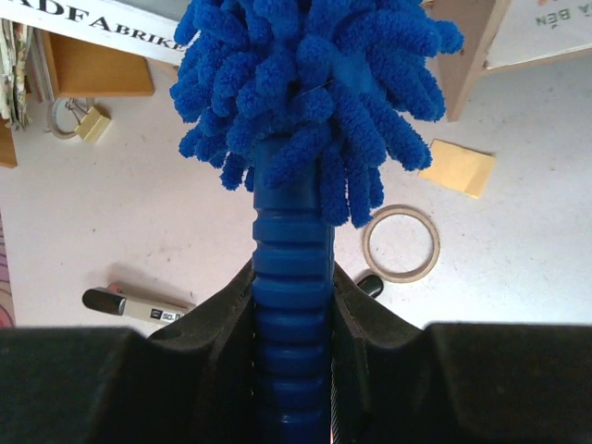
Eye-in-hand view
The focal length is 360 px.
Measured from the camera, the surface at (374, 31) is 3.7 inches away.
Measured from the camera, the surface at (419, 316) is 17.3 inches away.
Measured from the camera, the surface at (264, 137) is 4.2 inches away.
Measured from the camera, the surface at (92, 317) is 22.0 inches away.
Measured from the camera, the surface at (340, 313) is 3.6 inches away.
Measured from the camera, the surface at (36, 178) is 24.3 inches away.
